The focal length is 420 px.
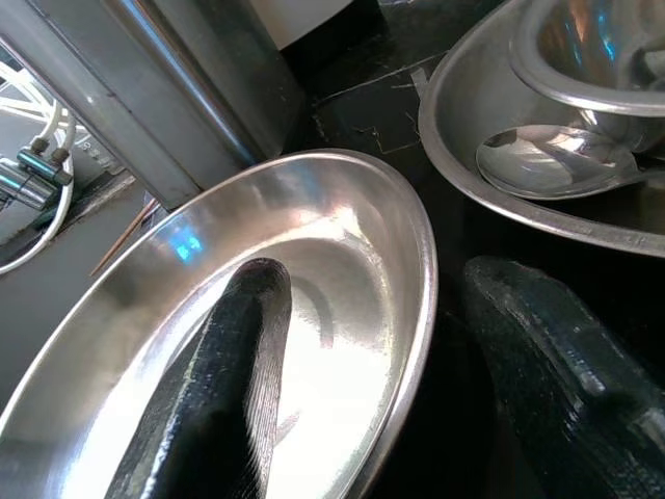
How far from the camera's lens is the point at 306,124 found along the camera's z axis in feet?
0.957

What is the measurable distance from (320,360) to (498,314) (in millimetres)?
86

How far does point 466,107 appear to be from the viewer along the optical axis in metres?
0.170

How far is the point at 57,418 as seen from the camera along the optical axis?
0.600 ft

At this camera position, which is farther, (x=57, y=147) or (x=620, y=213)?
(x=57, y=147)

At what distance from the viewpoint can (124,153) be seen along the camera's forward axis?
268mm

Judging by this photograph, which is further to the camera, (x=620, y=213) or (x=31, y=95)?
(x=31, y=95)

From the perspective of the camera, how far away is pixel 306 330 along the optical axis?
161 millimetres

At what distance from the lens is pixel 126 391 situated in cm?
19.5

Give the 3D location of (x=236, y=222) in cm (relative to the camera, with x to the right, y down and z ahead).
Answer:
(-4.6, -1.2, 21.1)

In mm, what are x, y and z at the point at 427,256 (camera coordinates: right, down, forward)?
(27, 3, 113)

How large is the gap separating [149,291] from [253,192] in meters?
0.074

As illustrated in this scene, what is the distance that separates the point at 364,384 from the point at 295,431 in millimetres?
27

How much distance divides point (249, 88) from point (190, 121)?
0.040 m

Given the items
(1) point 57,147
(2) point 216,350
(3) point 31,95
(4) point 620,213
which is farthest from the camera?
(3) point 31,95

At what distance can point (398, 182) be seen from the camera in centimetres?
14.1

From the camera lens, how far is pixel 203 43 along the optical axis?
22.7 centimetres

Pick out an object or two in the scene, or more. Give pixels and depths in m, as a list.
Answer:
- large steel bowl [468, 114]: 0.168 m
- ladle [551, 160]: 0.137 m
